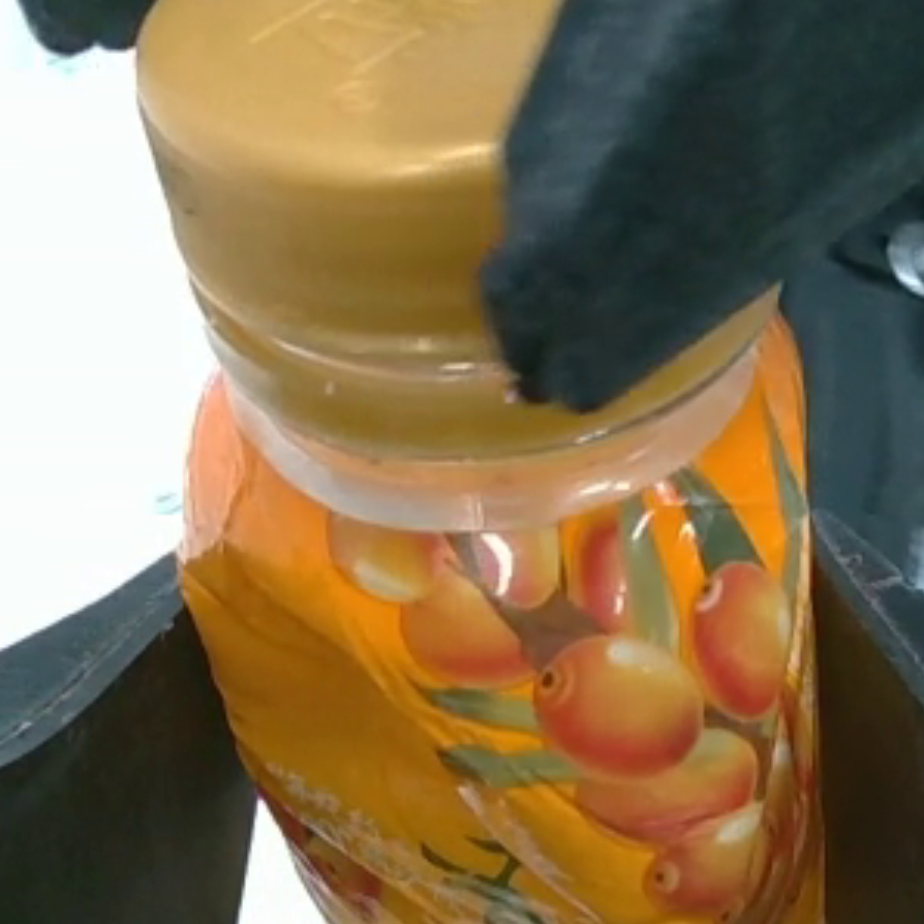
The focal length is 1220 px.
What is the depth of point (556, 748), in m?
0.092
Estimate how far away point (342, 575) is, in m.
0.089
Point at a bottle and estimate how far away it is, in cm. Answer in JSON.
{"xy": [506, 630], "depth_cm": 8.9}
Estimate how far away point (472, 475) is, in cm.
8.2
